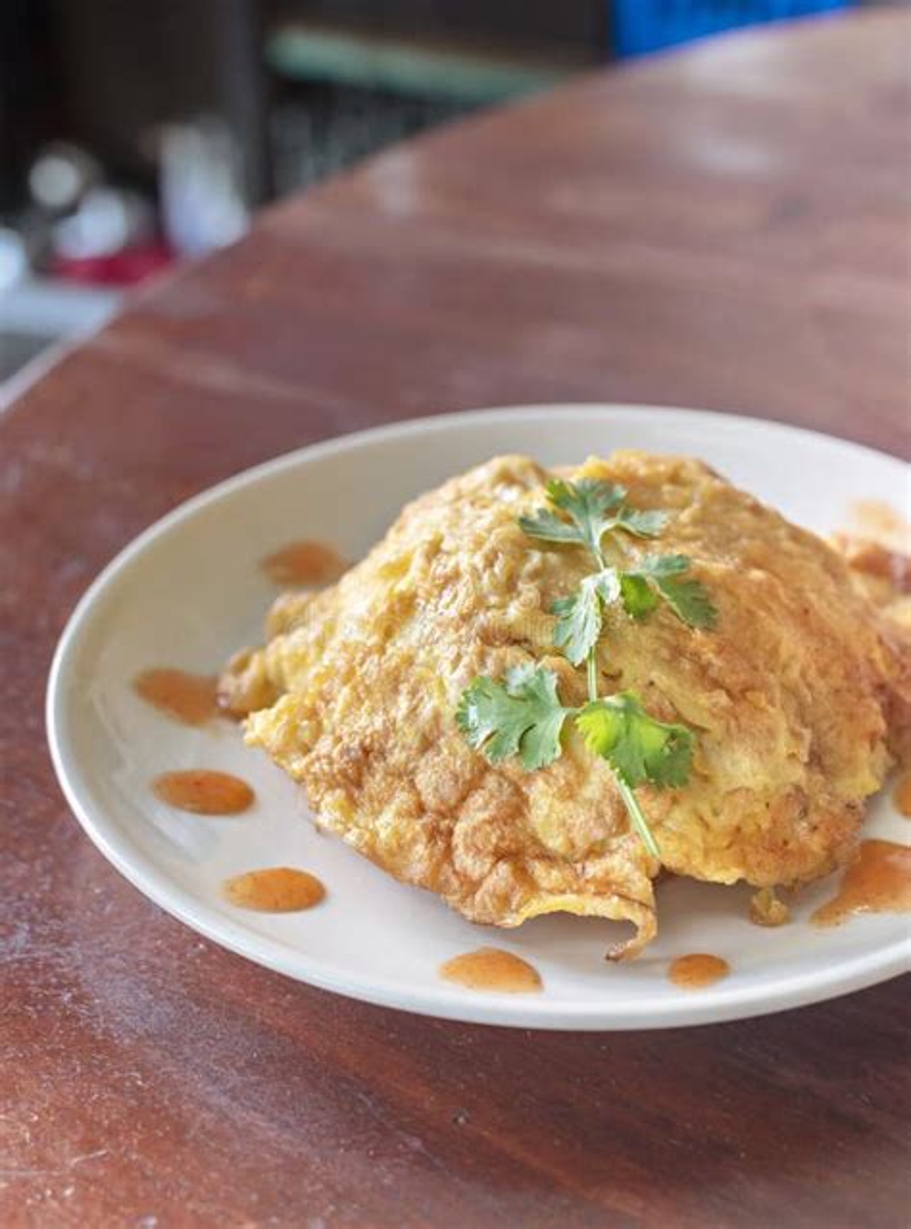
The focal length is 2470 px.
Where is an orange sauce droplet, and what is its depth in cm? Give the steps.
Pixel: (275, 891)
Edge pixels: (225, 891), (325, 891)
Apparent size = 325 - 225 = 100 px
Real size ≈ 2.4 cm
Depth = focal length · real size / apparent size = 2470 · 2.4 / 100 = 59.3 cm
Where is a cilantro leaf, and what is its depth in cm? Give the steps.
Pixel: (589, 514)
Edge pixels: (519, 518), (665, 516)
Apparent size = √((665 - 519)² + (518 - 516)²) = 146 px
Real size ≈ 3.6 cm
Depth = focal length · real size / apparent size = 2470 · 3.6 / 146 = 60.9 cm
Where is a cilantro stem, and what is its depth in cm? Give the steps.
Pixel: (637, 816)
Edge pixels: (615, 774), (660, 860)
Apparent size = √((660 - 615)² + (860 - 774)²) = 97 px
Real size ≈ 2.2 cm
Depth = focal length · real size / apparent size = 2470 · 2.2 / 97 = 56.0 cm
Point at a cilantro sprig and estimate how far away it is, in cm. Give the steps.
Pixel: (579, 633)
Edge pixels: (614, 483), (648, 849)
Apparent size = √((648 - 614)² + (849 - 483)²) = 368 px
Real size ≈ 8.5 cm
Depth = focal length · real size / apparent size = 2470 · 8.5 / 368 = 57.1 cm
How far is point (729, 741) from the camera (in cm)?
57.2
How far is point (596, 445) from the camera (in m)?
0.737
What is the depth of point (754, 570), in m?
0.607
